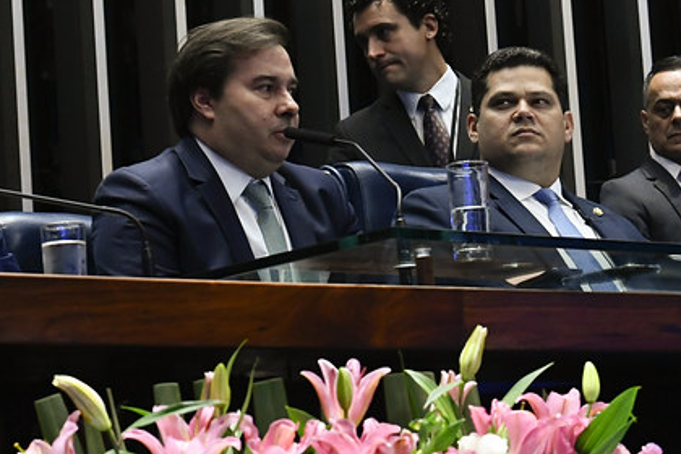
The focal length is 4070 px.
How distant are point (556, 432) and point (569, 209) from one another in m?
3.92

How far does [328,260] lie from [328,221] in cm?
283

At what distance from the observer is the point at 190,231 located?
578cm

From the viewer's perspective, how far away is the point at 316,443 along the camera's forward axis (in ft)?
9.69

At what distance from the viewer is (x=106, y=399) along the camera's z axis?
332cm

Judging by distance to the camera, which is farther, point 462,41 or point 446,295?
point 462,41

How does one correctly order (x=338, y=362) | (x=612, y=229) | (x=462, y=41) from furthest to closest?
(x=462, y=41) > (x=612, y=229) > (x=338, y=362)

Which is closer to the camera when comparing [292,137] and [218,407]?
[218,407]

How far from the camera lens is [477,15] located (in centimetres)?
1068

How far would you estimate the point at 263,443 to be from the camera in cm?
292

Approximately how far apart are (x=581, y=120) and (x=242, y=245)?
528 cm

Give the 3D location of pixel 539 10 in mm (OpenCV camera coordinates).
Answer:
(532, -581, 10890)

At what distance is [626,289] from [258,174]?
7.51 feet

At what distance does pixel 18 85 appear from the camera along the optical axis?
9.52 meters

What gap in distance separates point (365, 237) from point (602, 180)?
7.61 m

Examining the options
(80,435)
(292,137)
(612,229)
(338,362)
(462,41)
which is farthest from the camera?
(462,41)

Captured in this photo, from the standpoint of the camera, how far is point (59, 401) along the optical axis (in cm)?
299

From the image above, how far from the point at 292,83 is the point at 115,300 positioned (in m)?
3.03

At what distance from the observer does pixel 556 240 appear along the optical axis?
3668 mm

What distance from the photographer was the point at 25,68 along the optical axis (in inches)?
379

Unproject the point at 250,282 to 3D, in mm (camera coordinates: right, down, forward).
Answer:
(-76, 47, 3435)

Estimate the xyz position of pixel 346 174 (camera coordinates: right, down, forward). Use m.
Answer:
(0.01, -0.09, 7.23)

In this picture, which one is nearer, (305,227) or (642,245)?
(642,245)
